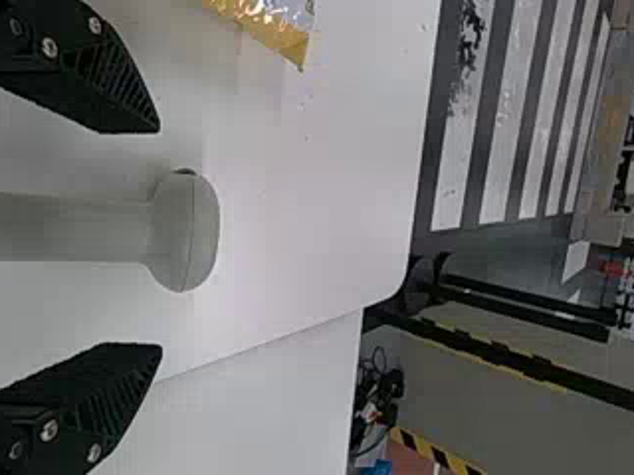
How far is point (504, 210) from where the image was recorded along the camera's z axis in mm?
3318

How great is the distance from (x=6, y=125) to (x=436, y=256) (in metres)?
2.454

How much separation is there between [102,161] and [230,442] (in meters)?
0.284

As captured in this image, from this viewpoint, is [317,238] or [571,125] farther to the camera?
[571,125]

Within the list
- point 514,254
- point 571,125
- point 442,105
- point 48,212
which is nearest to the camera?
point 48,212

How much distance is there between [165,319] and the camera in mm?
302

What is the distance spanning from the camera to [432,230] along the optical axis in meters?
2.401

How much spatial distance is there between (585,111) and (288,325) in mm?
5668

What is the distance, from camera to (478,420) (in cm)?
207.2

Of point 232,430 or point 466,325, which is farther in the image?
point 466,325

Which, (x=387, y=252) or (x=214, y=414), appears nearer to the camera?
(x=214, y=414)

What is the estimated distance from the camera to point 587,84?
4674mm

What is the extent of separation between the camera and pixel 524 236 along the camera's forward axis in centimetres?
391.1

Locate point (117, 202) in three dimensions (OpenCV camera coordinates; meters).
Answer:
(-0.097, -0.017, 0.207)

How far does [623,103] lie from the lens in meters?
6.112

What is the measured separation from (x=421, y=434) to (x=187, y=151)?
7.723ft

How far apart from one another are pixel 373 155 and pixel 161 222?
295 mm

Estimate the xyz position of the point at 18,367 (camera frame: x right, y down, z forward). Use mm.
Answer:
(-164, 72, 233)

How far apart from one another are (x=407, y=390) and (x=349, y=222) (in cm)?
209.8

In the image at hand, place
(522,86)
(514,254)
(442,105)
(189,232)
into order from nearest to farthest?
(189,232) < (442,105) < (522,86) < (514,254)

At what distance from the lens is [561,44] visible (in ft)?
11.885

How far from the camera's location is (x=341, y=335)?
20.95 inches

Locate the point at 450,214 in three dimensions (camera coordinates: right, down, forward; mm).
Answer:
(785, -134, 2536)
